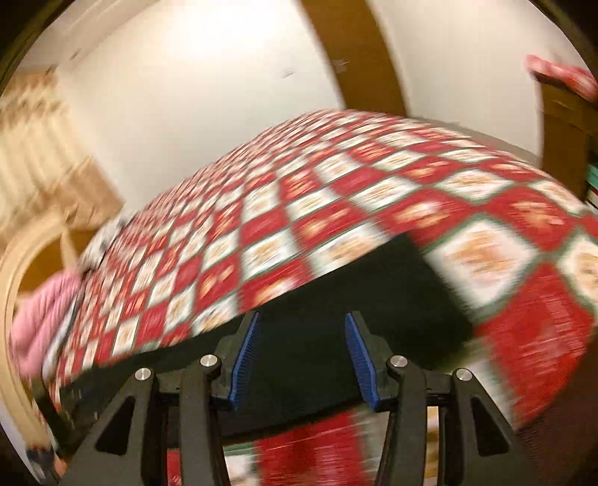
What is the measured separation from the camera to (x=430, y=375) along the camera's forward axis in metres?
0.069

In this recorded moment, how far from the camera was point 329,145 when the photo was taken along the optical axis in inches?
25.12

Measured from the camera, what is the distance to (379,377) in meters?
0.069

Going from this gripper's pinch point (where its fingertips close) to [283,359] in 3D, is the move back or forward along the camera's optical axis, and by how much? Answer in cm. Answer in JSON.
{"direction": "forward", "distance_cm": 4.9}

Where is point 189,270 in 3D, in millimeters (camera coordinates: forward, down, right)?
(436, 28, -232)

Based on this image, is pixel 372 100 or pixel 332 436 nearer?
pixel 332 436

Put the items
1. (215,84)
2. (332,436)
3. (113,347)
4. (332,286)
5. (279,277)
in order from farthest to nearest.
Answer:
(215,84) → (113,347) → (279,277) → (332,286) → (332,436)

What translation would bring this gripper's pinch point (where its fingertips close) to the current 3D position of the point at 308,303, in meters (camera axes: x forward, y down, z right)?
(0.079, 0.006, 0.005)

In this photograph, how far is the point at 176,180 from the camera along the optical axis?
2109 millimetres

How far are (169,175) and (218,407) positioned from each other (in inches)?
101.81

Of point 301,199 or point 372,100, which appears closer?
point 301,199

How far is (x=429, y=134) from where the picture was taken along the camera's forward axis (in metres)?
0.479

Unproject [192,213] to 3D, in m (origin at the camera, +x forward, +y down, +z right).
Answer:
(0.708, -0.146, -0.369)

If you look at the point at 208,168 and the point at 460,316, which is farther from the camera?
the point at 208,168

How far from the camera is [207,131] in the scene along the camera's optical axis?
1.931 m

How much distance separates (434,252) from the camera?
184 mm

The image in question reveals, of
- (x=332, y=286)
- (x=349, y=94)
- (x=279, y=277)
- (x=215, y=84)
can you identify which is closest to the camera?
(x=332, y=286)

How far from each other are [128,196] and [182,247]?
1.976m

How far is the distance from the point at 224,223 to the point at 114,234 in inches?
45.24

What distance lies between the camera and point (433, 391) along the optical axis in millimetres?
61

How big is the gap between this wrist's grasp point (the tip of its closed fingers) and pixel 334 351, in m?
0.056

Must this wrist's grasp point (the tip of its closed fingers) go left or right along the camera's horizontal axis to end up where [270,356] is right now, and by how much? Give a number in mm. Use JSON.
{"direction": "left", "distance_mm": 28}

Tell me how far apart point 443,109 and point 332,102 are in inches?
49.01

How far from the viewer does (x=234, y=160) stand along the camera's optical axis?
3.433ft

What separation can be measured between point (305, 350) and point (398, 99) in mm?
3040

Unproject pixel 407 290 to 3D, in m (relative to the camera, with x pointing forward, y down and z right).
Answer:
(0.166, 0.026, 0.084)

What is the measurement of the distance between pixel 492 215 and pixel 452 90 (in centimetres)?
239.7
